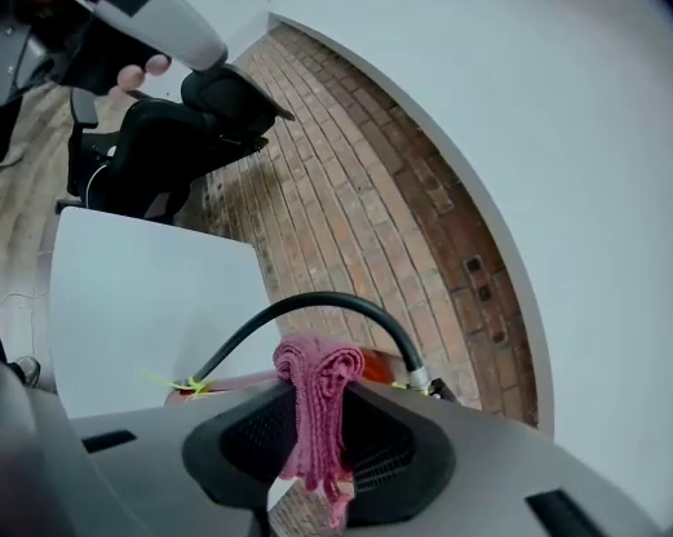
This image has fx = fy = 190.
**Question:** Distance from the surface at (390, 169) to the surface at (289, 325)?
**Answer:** 59.7 cm

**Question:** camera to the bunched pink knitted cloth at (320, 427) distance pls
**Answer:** 7.9 cm

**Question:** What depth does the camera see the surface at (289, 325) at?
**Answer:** 63.2 cm

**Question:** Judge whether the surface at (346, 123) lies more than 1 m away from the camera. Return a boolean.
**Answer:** False

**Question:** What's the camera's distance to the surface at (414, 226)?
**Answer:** 52.1 cm

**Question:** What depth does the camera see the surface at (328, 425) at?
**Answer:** 8.1 cm

